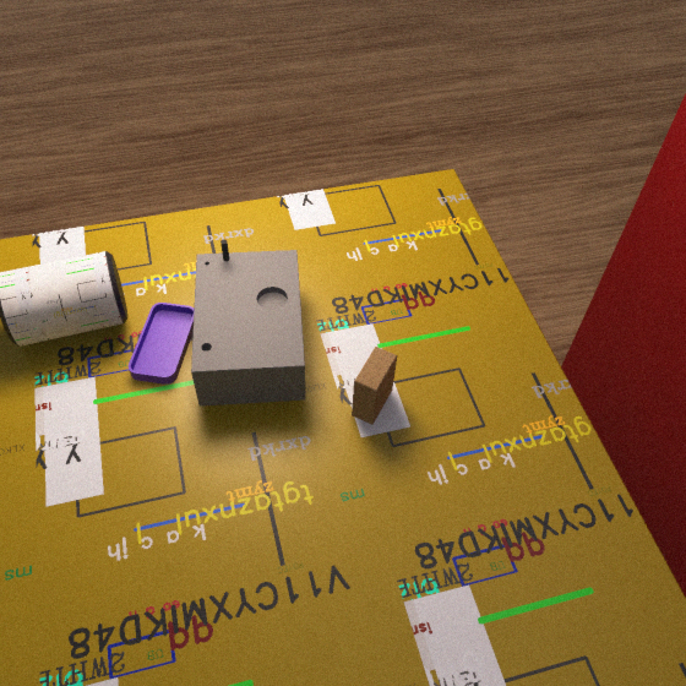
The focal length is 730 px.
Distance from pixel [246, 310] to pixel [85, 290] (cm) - 15.5 centimeters
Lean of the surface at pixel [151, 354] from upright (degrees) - 90°
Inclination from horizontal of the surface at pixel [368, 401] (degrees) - 90°
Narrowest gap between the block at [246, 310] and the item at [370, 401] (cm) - 4.7 centimeters
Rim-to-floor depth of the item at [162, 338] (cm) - 1.0 centimeters
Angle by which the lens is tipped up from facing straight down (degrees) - 37°
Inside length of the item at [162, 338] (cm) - 8.6 centimeters
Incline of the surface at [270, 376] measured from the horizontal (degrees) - 90°
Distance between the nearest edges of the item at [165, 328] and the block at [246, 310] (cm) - 0.5 centimeters
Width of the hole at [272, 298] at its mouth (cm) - 3.0 centimeters
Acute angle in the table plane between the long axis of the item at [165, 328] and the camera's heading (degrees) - 6°
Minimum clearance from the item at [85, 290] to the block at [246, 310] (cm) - 7.1 centimeters
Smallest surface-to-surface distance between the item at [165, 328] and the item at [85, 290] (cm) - 1.8 centimeters
